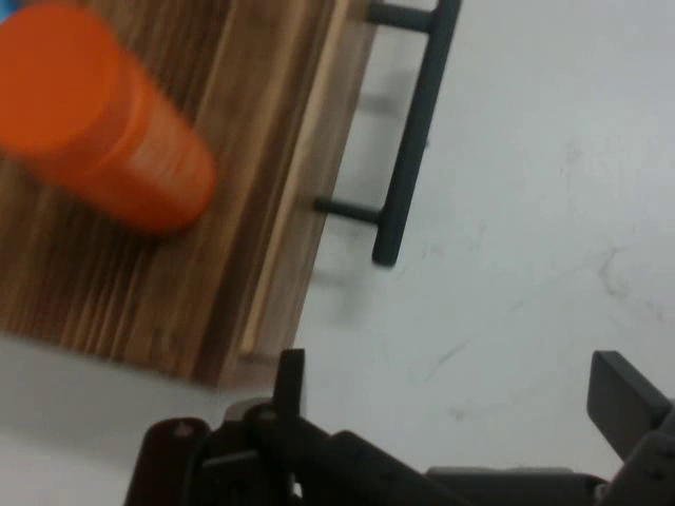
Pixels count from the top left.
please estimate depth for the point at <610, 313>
approx. 41.4 centimeters
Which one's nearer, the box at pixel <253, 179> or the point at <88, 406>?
the box at pixel <253, 179>
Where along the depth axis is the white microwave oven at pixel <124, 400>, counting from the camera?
no white microwave oven in this image
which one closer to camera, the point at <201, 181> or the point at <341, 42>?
the point at <201, 181>
